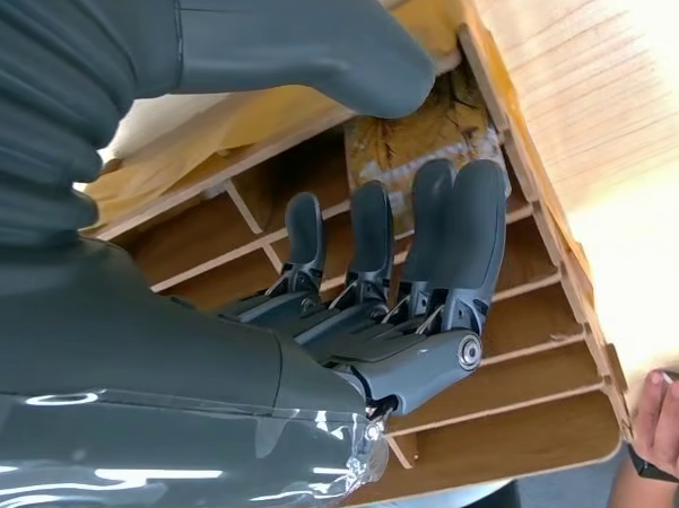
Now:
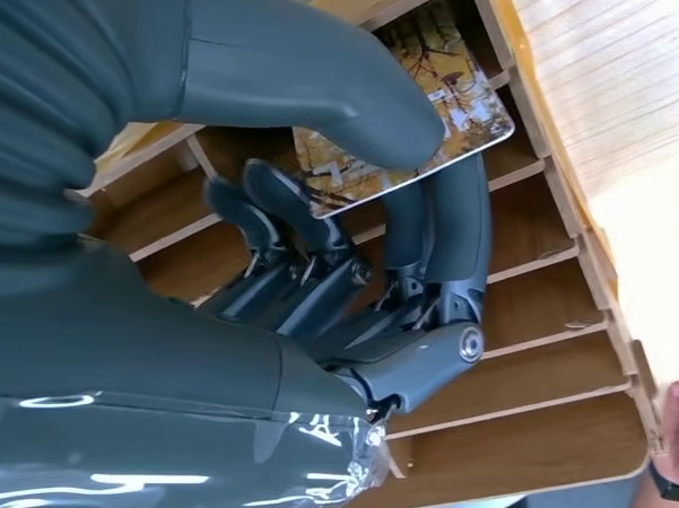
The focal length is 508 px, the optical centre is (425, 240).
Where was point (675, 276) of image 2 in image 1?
[652, 274]
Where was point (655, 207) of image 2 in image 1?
[635, 213]
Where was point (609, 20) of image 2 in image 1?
[596, 54]
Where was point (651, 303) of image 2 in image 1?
[631, 298]
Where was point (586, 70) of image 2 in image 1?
[575, 96]
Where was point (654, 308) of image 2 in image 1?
[634, 303]
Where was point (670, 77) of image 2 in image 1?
[649, 102]
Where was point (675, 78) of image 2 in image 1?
[653, 103]
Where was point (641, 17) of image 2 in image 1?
[623, 51]
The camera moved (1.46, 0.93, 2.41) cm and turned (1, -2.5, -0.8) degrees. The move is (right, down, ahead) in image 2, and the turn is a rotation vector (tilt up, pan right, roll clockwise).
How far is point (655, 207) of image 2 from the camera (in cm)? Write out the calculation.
Match in image 1: (635, 213)
Lens distortion: small
Corrected for the turn = (635, 213) rotated by (-1, 2.5, 0.8) degrees = (662, 225)
Disparity in y = 225 - 207 = 18 px
Pixels from centre = 225 - 240 = -15 px
Depth = (focal length × move down - pixels from centre × move ahead) / disparity = (508 × 0.93 - (-15) × 2.41) / 18 = (472.44 - (-36.15)) / 18 = 508.59 / 18 = 28.3 cm
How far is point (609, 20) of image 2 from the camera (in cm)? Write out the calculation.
Match in image 1: (596, 54)
Lens distortion: small
Corrected for the turn = (596, 54) rotated by (-1, 2.5, 0.8) degrees = (622, 64)
Disparity in y = 64 - 20 = 44 px
Pixels from centre = 64 - 240 = -176 px
Depth = (focal length × move down - pixels from centre × move ahead) / disparity = (508 × 0.93 - (-176) × 2.41) / 44 = (472.44 - (-424.16)) / 44 = 896.6 / 44 = 20.4 cm
